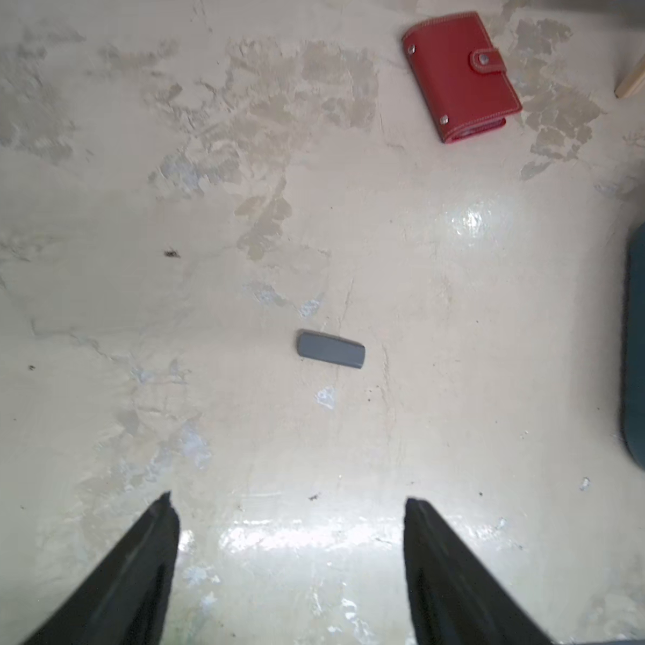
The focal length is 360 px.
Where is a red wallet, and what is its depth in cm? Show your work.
Pixel: (456, 59)
Opposite edges: (422, 90), (501, 57)
Span in the image = sqrt((501 - 422)**2 + (90 - 57)**2) = 86 px
True span ~ 7.9 cm
Distance from the camera = focal length * true span / span in the image = 360 * 7.9 / 86 = 33.1 cm
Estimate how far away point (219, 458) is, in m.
0.276
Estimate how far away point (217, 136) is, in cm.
32.0
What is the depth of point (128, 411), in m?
0.275
